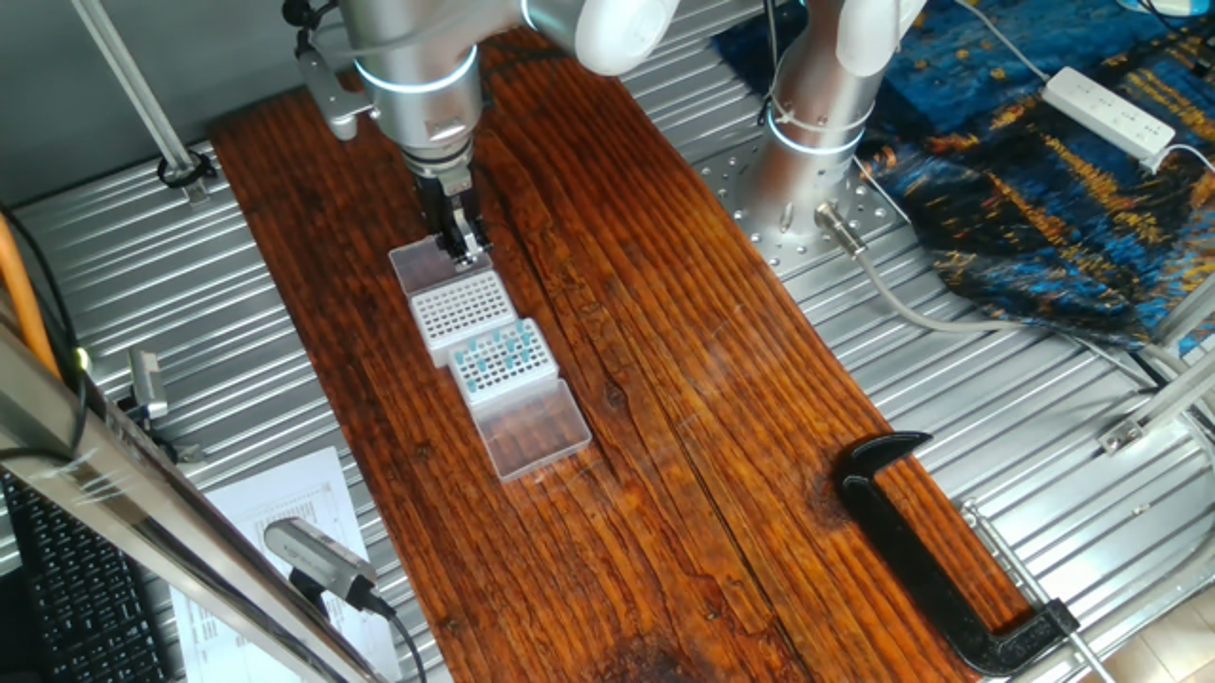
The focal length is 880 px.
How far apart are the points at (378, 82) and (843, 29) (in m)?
0.504
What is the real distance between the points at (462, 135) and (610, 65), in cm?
16.7
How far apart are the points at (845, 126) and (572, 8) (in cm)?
53.2
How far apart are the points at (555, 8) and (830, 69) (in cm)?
45.2
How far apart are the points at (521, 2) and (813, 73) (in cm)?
45.6
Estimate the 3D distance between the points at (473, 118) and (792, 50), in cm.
45.2
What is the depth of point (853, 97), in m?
1.032
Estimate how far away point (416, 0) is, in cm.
63.5
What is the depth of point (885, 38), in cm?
96.0
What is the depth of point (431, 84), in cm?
70.7
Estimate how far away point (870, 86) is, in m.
1.031
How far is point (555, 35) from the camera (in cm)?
67.5
